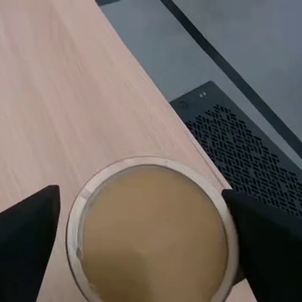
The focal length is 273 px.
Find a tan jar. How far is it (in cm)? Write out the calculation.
Pixel: (153, 231)
Edges: (66, 229), (235, 229)
Span in pixels = 235 - 66 = 169 px
Actual span ≈ 5.7 cm
Depth = focal length × actual span / span in pixels = 273 × 5.7 / 169 = 9.2 cm
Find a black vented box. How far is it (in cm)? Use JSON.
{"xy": [241, 126], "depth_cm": 64.6}
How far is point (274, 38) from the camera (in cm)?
166.9
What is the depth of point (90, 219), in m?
0.091
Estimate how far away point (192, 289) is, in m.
0.085
